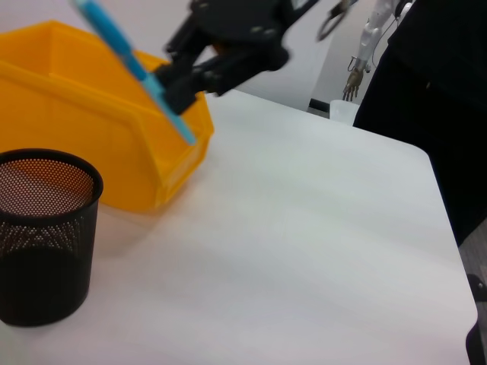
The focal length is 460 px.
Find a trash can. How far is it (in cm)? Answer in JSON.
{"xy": [51, 189], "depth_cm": 36.1}
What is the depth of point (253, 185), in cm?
57.6
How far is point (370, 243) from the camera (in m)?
0.54
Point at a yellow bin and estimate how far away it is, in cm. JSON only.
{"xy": [70, 99], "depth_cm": 40.8}
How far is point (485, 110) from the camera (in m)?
1.02
